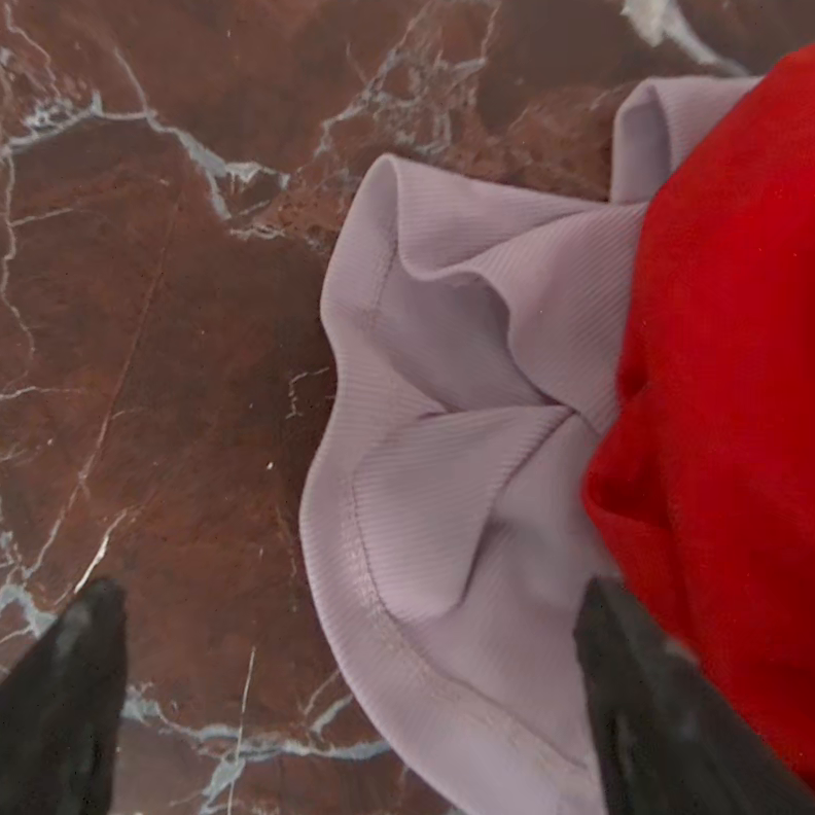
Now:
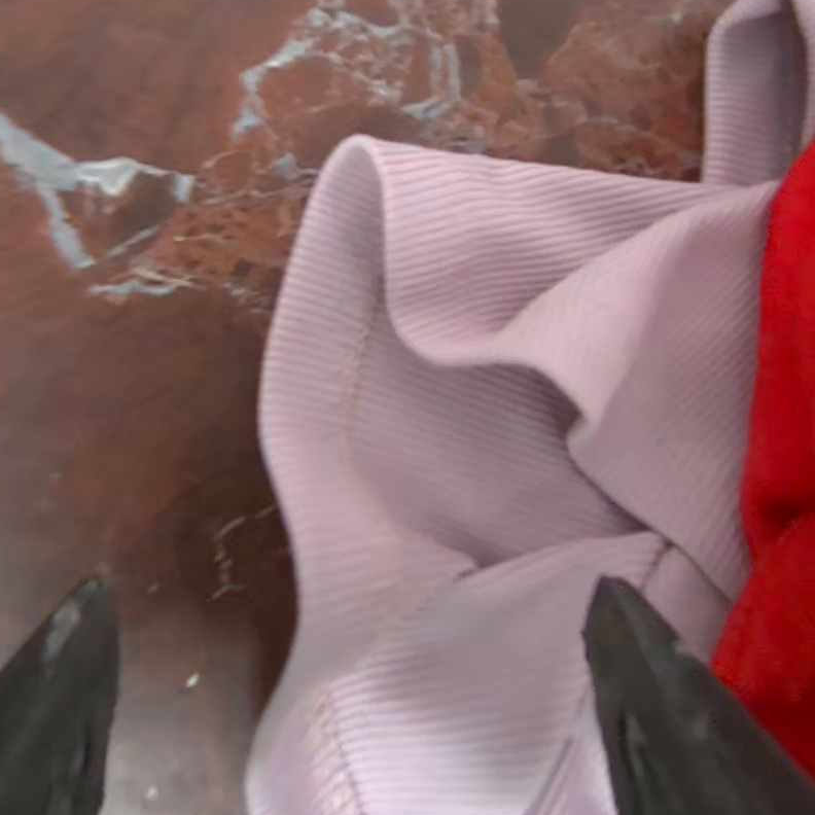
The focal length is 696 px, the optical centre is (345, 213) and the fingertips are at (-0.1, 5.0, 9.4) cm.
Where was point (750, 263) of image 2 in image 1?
[629, 248]
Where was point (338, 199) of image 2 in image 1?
[372, 191]
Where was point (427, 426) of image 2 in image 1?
[421, 326]
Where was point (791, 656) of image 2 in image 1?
[631, 453]
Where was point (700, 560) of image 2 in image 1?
[589, 419]
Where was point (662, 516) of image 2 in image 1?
[568, 396]
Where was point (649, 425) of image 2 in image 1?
[566, 347]
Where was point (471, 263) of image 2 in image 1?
[449, 231]
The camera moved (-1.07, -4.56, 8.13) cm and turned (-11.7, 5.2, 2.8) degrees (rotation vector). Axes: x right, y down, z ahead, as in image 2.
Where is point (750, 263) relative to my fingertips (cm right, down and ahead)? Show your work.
In image 1: (629, 248)
Lens distortion: small
Without the rotation = (629, 248) rotated by (11.7, -5.2, -2.8) degrees = (559, 94)
Shift in x = 559 - 750 = -191 px
Pixels from centre = 559 - 345 = 214 px
Depth = (focal length * move right - pixels from centre * move ahead) / shift = (696 * (-1.07) - 214 * 8.13) / (-191) = (-744.72 - 1739.82) / (-191) = -2484.54 / (-191) = 13.0 cm
Right of the camera = (x - centre x) * depth / focal length = (750 - 345) * 13.0 / 696 = 7.6 cm
Down from the camera = (y - centre y) * depth / focal length = (263 - 213) * 13.0 / 696 = 0.9 cm
Offset = (right, down, depth) - fingertips = (7.6, 0.9, 13.0) - (-0.1, 5.0, 9.4) = (7.7, -4.1, 3.6) cm
Is that point where the fingertips would close? no
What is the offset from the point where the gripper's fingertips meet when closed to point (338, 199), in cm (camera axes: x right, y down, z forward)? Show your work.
In image 1: (372, 191)
Lens distortion: small
Without the rotation = (372, 191) rotated by (11.7, -5.2, -2.8) degrees = (304, 46)
Shift in y = 46 - 199 = -153 px
Pixels from centre = 46 - 213 = -167 px
Depth = (focal length * move down - pixels from centre * move ahead) / shift = (696 * (-4.56) - (-167) * 8.13) / (-153) = (-3173.76 - (-1357.71)) / (-153) = -1816.05 / (-153) = 11.9 cm
Right of the camera = (x - centre x) * depth / focal length = (338 - 345) * 11.9 / 696 = -0.1 cm
Down from the camera = (y - centre y) * depth / focal length = (199 - 213) * 11.9 / 696 = -0.2 cm
Offset = (right, down, depth) - fingertips = (-0.1, -0.2, 11.9) - (-0.1, 5.0, 9.4) = (0.0, -5.2, 2.5) cm
Is that point where the fingertips would close? no
